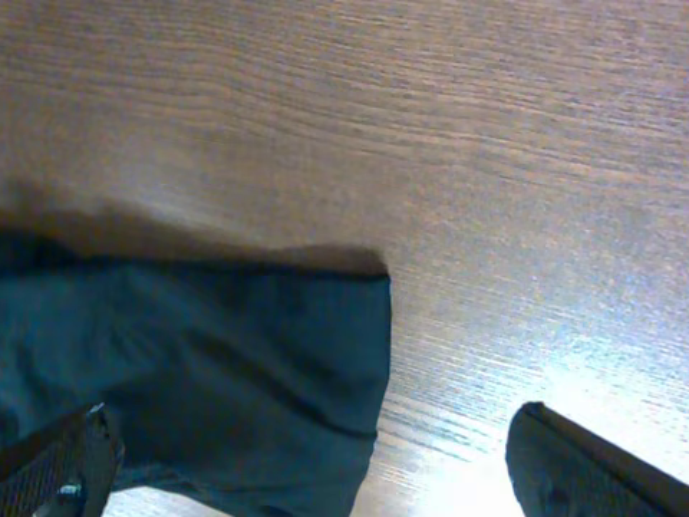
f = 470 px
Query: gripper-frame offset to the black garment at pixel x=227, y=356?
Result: 5.0 cm to the left, 9.5 cm down and 15.1 cm forward
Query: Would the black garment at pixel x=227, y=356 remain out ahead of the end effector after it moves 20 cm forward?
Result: nope
